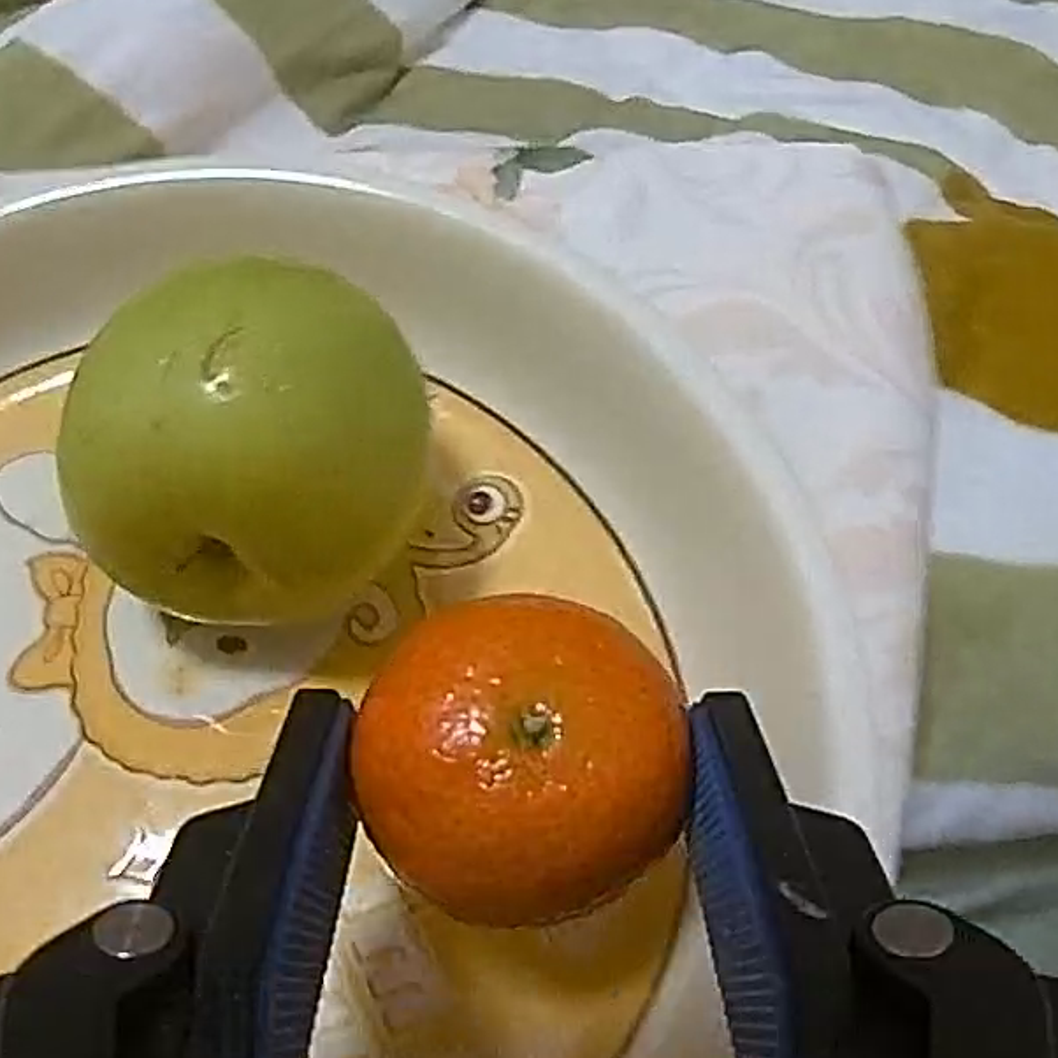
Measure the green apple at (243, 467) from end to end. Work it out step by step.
Actual size ~ 5.1 cm
Edge pixels: (243, 255), (243, 630)
Size in pixels = 630 - 255 = 375 px
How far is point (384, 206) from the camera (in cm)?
18.0
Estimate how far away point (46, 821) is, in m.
0.148
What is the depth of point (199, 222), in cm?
18.6
